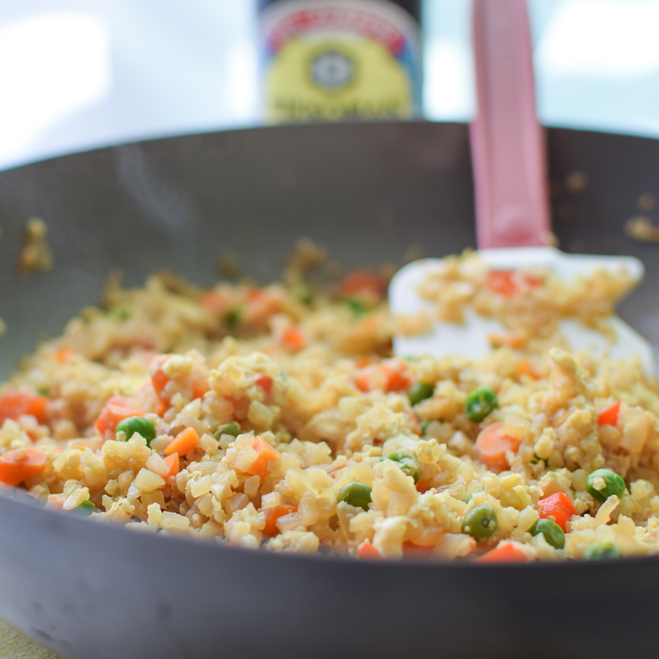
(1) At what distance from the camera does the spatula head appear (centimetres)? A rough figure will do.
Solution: 38 centimetres
